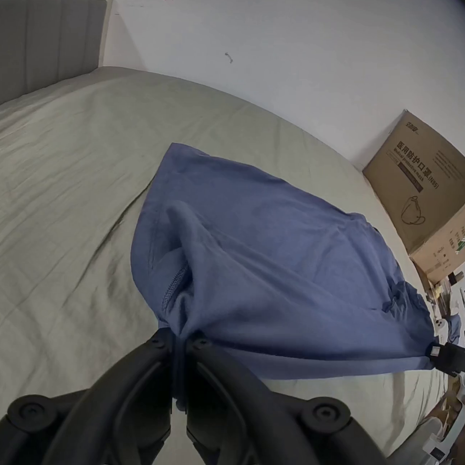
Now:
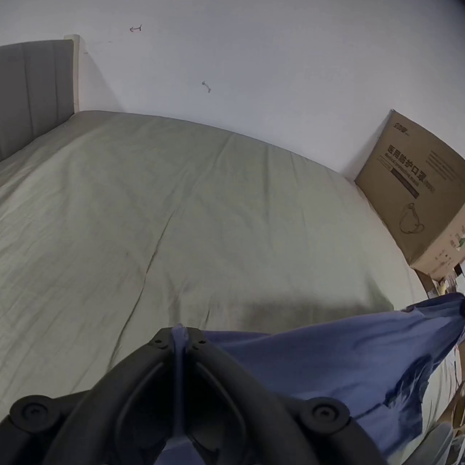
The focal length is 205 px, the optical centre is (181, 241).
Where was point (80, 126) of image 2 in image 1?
[103, 75]
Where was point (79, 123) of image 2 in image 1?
[102, 74]
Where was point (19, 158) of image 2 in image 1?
[43, 92]
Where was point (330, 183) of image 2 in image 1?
[337, 162]
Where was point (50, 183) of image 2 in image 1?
[73, 107]
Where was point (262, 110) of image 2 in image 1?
[279, 87]
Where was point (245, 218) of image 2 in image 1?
[254, 157]
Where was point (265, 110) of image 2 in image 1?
[282, 87]
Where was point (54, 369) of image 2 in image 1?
[45, 239]
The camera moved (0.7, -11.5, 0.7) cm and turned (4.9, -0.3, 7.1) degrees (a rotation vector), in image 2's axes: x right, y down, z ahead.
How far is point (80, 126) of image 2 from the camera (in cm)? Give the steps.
Same point in image 1: (103, 75)
Lens distortion: too large to triangulate
Depth by eye ≈ 62.2 cm
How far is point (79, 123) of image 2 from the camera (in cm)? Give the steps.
Same point in image 1: (102, 74)
Lens distortion: too large to triangulate
Depth by eye ≈ 64.1 cm
